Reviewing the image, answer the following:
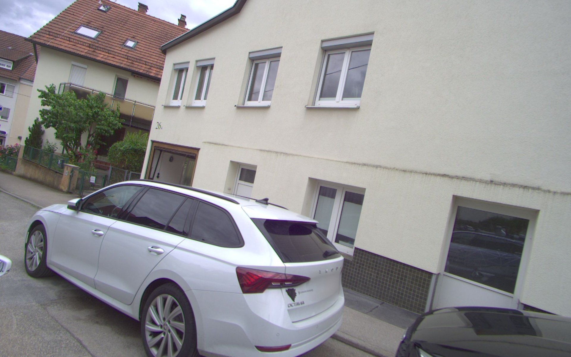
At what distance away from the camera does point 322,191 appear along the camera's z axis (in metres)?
6.35

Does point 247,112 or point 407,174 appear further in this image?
point 247,112

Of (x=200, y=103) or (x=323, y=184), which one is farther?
(x=200, y=103)

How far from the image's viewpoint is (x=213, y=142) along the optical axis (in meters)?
8.19

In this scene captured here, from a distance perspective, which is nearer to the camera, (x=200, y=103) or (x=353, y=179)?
(x=353, y=179)

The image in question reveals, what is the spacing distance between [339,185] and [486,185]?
249 cm

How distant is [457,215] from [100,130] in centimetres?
1621

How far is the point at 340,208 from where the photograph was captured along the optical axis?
5.83 m

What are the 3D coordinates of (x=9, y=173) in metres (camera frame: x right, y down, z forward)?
(-17.03, -0.77, 18.05)

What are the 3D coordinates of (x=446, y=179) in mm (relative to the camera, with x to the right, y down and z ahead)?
(2453, -97, 4495)

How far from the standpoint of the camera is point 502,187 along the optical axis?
4066 mm

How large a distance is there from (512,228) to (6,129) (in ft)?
156

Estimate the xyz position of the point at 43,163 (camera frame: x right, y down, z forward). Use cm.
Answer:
(-1292, -118, 1557)

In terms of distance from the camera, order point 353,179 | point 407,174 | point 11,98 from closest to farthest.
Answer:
point 407,174 < point 353,179 < point 11,98

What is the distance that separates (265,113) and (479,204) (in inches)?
187

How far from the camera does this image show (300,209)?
6.08 m

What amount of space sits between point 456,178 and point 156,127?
30.9 ft

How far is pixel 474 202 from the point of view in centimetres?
448

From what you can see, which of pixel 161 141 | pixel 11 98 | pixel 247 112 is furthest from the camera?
pixel 11 98

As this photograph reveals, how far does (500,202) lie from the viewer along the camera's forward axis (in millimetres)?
4051

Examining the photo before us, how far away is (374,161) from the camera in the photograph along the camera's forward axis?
17.3 feet

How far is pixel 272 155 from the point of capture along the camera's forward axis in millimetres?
6746

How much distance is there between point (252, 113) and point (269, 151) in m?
1.19
